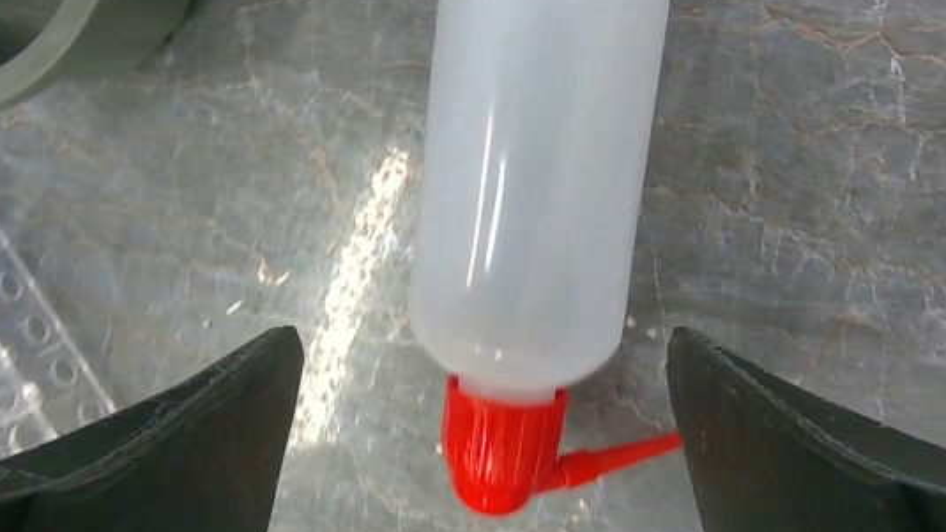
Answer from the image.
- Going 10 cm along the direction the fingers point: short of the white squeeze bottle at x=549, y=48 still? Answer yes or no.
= No.
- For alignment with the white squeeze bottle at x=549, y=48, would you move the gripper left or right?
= right
